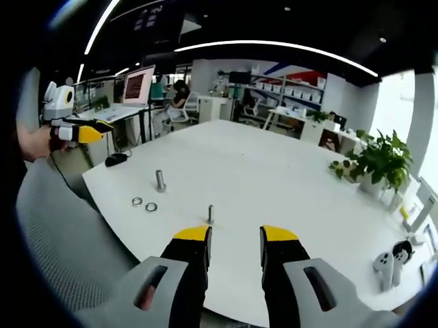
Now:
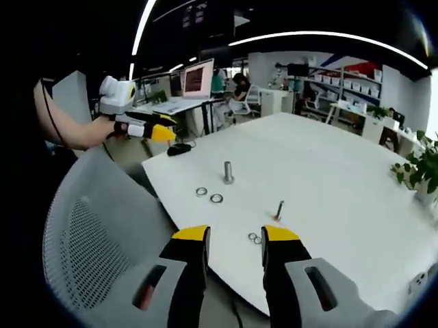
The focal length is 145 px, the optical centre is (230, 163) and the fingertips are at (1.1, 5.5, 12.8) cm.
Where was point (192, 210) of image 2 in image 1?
[129, 220]
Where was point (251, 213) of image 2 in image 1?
[183, 219]
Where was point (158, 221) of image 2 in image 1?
[101, 235]
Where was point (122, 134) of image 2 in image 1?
[64, 145]
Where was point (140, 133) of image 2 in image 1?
[69, 136]
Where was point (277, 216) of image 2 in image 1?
[209, 220]
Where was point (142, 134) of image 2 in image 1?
[70, 138]
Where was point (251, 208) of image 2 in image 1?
[184, 214]
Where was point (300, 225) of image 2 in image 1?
[234, 226]
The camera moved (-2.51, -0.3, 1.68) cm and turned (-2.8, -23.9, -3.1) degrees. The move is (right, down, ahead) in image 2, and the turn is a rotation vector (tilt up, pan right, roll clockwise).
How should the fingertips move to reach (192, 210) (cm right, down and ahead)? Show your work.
Match in image 1: (129, 220)
Lens distortion: too large to triangulate
Depth by eye ≈ 33.8 cm
Right of the camera ≈ -9.4 cm
Down from the camera ≈ 11.9 cm
From the fingertips = (right, down, depth) - fingertips = (-9.4, 11.9, 33.8) - (1.1, 5.5, 12.8) = (-10.5, 6.4, 21.0) cm
Is that point where the fingertips would close? no
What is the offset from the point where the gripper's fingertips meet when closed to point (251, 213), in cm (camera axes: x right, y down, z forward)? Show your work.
Match in image 1: (183, 219)
Lens distortion: small
Without the rotation = (183, 219) rotated by (2.8, 23.9, 3.1) degrees = (243, 208)
Shift in x = 243 - 251 = -8 px, too small to triangulate
Depth by eye ≈ 32.4 cm
Right of the camera ≈ 5.0 cm
Down from the camera ≈ 11.9 cm
From the fingertips = (right, down, depth) - fingertips = (5.0, 11.9, 32.4) - (1.1, 5.5, 12.8) = (3.9, 6.4, 19.6) cm
Is that point where the fingertips would close? no
